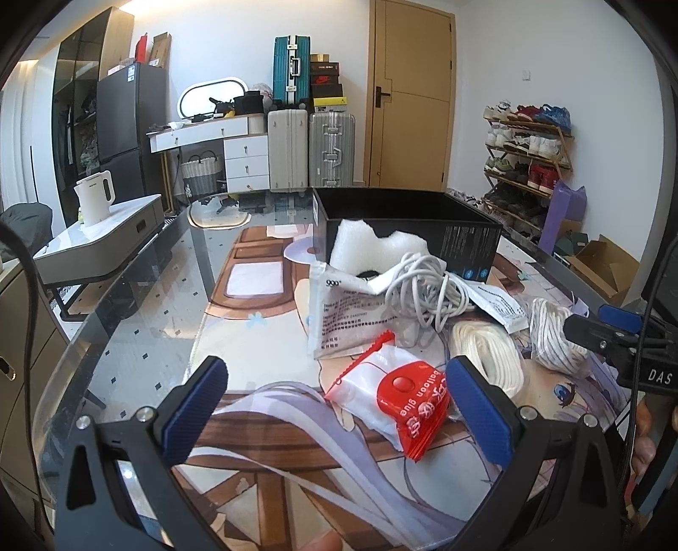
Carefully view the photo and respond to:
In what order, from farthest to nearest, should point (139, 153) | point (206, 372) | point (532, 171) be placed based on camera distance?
point (139, 153)
point (532, 171)
point (206, 372)

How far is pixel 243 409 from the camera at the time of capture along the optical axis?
5.19 inches

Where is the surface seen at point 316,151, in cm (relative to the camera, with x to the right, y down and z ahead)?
(-15.2, -95.5, 174.8)

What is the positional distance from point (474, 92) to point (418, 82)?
549mm

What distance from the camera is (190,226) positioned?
1.330ft

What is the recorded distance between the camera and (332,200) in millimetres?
289

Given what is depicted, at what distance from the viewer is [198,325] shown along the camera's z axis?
0.633ft

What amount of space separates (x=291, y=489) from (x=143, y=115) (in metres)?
2.44

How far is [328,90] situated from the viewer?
1.60 meters

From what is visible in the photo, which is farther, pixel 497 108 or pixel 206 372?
pixel 497 108

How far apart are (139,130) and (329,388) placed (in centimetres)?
232.8

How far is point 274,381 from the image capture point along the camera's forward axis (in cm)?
15.2

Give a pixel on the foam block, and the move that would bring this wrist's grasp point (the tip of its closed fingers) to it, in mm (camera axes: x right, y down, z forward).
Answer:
[373, 250], offset (25, -56, 44)

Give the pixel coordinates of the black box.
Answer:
(445, 237)

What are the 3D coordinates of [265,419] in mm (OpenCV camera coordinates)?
(-40, 77, 128)

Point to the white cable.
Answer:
(424, 293)

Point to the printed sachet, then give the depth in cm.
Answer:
[348, 322], 16.7 cm

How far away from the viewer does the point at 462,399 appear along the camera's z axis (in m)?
0.09

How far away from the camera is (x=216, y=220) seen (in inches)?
16.88

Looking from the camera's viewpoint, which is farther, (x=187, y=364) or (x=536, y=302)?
(x=536, y=302)

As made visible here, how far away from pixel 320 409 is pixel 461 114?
278.2 cm
